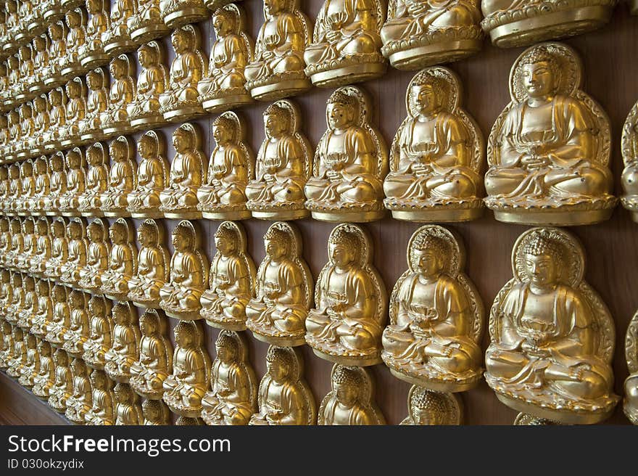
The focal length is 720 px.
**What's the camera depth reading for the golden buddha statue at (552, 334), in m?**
Around 0.717 metres.

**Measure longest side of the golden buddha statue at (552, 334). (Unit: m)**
Roughly 0.195 metres at its longest.

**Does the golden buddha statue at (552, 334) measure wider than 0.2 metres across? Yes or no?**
no

